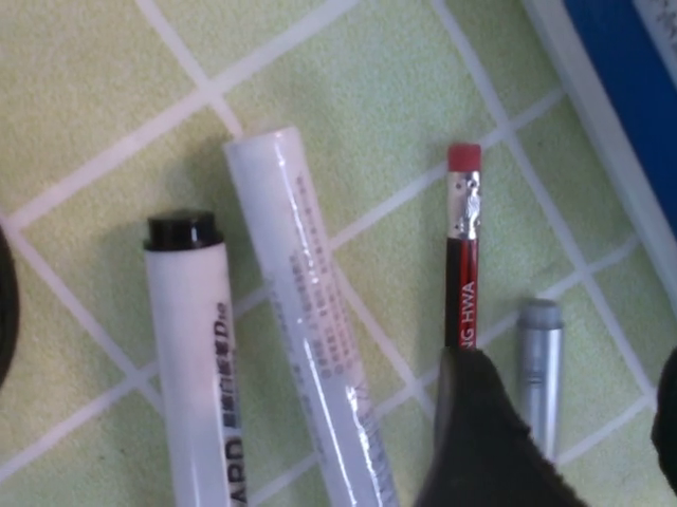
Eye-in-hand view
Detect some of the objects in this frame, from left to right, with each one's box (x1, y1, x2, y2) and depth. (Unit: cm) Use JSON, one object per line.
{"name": "white tube", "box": [145, 211, 246, 507], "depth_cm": 11.7}
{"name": "black round object", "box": [145, 209, 223, 251], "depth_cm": 11.8}
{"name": "white tube", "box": [224, 128, 399, 507], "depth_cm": 11.8}
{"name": "pencil with red eraser", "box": [444, 144, 481, 349], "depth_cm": 13.1}
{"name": "grey pen", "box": [517, 299, 564, 462], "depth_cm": 14.6}

